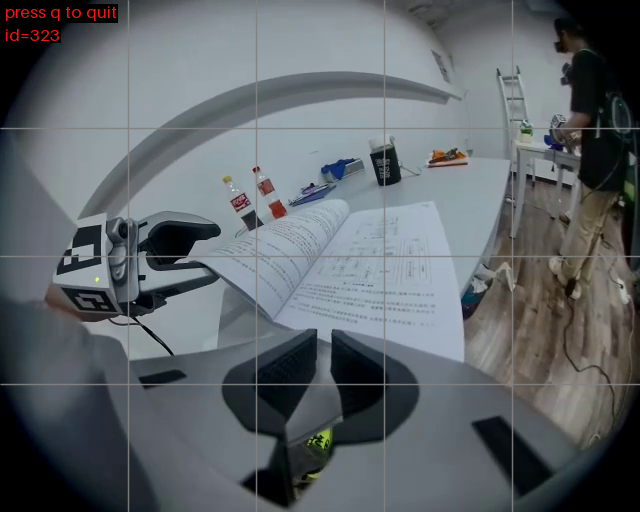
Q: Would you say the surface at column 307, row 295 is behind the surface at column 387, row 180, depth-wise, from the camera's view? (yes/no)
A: No
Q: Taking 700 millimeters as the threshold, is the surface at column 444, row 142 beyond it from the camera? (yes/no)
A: Yes
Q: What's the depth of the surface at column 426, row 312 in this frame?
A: Approx. 110 millimeters
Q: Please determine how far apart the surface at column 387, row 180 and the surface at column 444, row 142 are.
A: Approx. 2385 millimeters
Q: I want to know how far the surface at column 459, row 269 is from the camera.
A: Approx. 129 millimeters
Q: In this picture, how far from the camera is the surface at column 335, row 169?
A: Approx. 918 millimeters
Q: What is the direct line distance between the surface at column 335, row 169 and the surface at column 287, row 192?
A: Approx. 359 millimeters
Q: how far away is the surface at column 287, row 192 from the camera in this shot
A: Approx. 982 millimeters
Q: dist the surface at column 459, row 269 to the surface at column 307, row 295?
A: Approx. 180 millimeters
